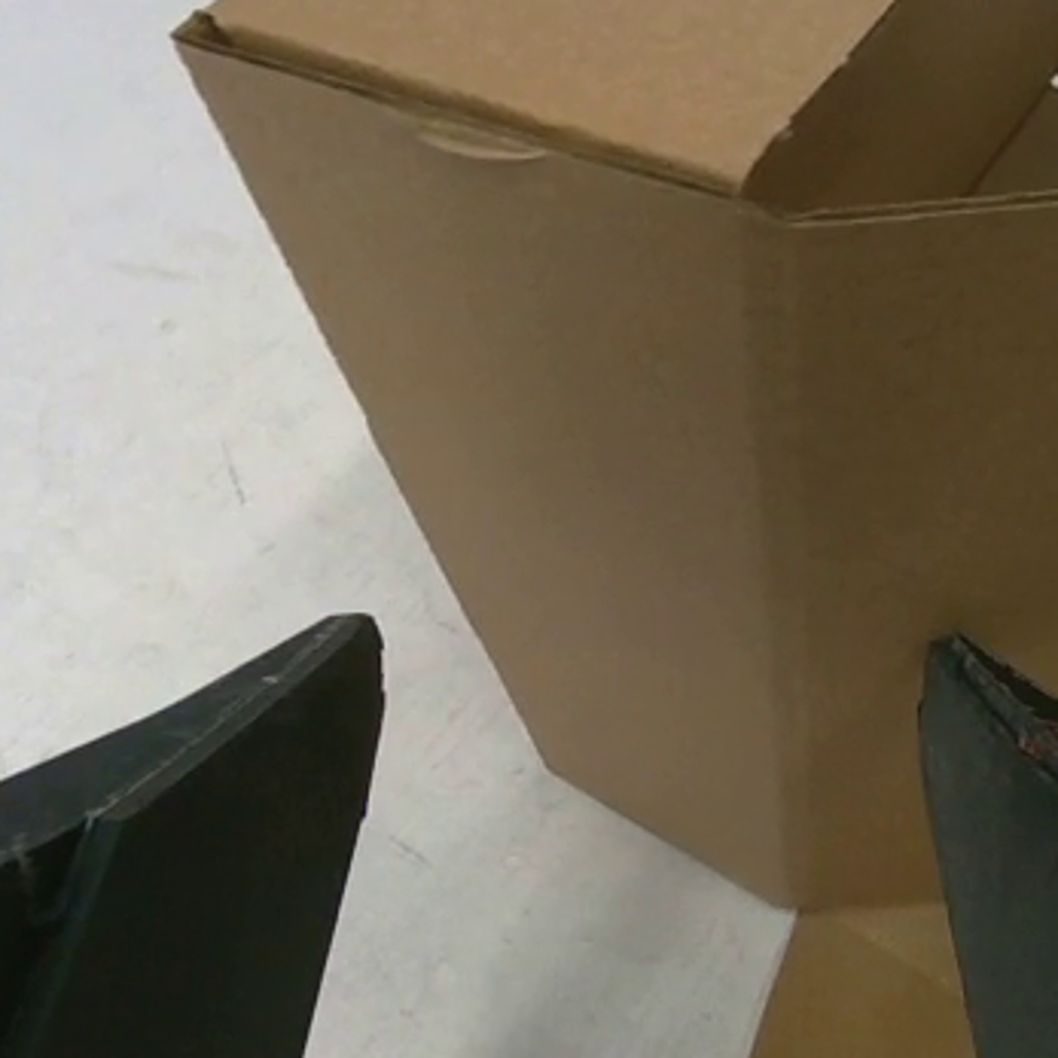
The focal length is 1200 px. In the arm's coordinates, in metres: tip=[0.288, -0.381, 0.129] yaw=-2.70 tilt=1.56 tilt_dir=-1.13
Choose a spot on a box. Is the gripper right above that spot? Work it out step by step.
Box: pixel (721, 379)
Spot straight below the gripper: (633, 957)
Offset right in the image ~ 0.006 m
Offset up in the image ~ 0.004 m
Image right, in the arm's axes = (cos(yaw), sin(yaw)) = (cos(-2.70), sin(-2.70)) = (-0.904, -0.427)
Image up, in the arm's axes = (-sin(yaw), cos(yaw)) = (0.427, -0.904)
Move = offset right * image right + offset up * image up = 0.006 * (-0.904, -0.427) + 0.004 * (0.427, -0.904) = (-0.004, -0.006) m
Goal = tip + move = (0.288, -0.381) + (-0.004, -0.006) = (0.284, -0.387) m
Distance to move = sqrt((-0.004)**2 + (-0.006)**2) = 0.007 m
Lined up (within 0.02 m)? 0.007 < 0.02, so yes
